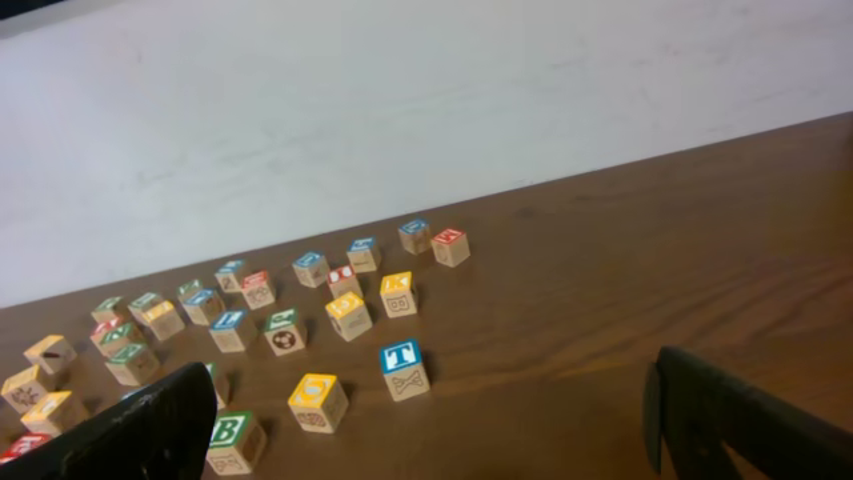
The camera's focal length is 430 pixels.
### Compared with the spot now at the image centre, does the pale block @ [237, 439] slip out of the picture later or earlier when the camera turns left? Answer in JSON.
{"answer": "later"}

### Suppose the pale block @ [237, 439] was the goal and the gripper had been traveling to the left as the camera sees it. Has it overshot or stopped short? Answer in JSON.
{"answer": "stopped short"}

